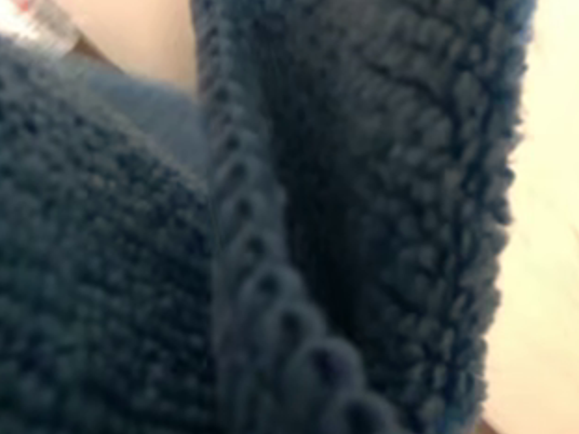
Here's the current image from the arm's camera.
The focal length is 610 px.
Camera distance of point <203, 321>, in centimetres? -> About 7.5 cm.
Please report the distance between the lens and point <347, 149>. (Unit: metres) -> About 0.080 m.
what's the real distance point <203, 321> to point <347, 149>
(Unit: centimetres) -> About 2.9 cm.
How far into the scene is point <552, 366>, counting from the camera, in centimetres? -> About 45.5 cm.
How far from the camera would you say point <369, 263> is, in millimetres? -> About 76 mm.
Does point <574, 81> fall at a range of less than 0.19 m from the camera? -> No.
